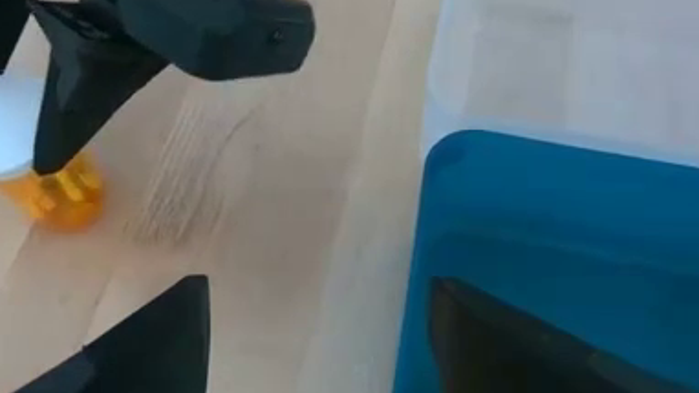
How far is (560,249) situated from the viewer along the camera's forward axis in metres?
0.275

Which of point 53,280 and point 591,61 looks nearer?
point 53,280

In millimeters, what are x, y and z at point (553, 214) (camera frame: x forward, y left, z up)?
(260, -84, -8)

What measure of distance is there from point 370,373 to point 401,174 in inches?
3.72

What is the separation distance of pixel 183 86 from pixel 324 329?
5.76 inches

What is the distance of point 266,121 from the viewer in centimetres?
29.7

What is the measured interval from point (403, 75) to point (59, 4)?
0.189 m

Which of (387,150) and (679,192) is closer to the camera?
(679,192)

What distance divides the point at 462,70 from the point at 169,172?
15.8 centimetres

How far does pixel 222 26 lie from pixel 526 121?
20.5 cm

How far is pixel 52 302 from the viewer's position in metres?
0.248

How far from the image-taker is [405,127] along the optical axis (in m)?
0.299

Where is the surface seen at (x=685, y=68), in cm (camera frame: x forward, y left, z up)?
(32.3, -16.8, 6.5)

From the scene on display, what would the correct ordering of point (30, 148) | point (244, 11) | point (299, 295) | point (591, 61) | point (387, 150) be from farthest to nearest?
point (591, 61), point (387, 150), point (299, 295), point (30, 148), point (244, 11)

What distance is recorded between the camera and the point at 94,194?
265mm

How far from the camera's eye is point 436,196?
24.1cm

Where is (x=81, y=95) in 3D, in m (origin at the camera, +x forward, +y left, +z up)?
(0.188, 0.090, 0.034)

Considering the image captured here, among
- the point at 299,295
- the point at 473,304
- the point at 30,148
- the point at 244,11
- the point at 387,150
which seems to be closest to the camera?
the point at 473,304

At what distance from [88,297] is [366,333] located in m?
0.124

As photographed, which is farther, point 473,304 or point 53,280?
point 53,280

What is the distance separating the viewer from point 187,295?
0.093 metres

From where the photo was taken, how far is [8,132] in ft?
0.684

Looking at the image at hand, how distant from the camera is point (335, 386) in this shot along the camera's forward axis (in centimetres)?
24.3
